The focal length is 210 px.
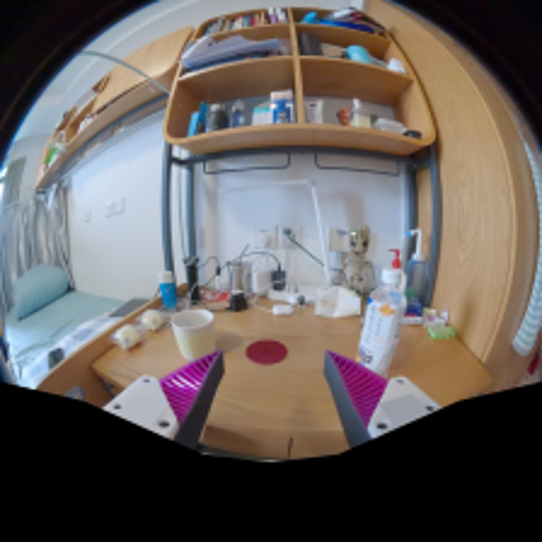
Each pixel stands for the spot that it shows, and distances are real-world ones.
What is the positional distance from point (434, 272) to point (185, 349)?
703mm

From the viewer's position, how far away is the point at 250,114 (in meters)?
0.625

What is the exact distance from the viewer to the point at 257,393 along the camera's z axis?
0.308 m

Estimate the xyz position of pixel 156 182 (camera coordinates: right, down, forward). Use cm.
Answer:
(-52.4, -39.3, 78.9)

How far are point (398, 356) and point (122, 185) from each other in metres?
1.302

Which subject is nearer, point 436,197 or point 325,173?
point 436,197

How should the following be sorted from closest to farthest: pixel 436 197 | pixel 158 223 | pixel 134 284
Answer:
pixel 436 197 → pixel 158 223 → pixel 134 284

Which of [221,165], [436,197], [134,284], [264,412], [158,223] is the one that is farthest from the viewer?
[134,284]

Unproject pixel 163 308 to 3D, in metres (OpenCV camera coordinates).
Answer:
(-0.338, 0.120, 0.587)

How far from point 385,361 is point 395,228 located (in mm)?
600

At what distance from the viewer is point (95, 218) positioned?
2.938 feet

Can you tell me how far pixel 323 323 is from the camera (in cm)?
54.3

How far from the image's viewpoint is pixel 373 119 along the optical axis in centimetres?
42.5

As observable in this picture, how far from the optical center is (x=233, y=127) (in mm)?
520

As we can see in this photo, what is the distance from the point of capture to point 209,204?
2.555 ft

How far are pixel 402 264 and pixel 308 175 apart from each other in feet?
1.630

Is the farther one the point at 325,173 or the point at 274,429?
the point at 325,173

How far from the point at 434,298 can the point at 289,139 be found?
662 mm

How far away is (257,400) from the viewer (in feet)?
0.958

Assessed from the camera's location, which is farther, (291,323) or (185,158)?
(185,158)

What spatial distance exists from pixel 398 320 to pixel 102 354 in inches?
23.42

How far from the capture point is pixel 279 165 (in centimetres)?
70.4

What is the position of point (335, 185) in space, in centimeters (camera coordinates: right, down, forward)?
(22.5, -30.4, 69.4)
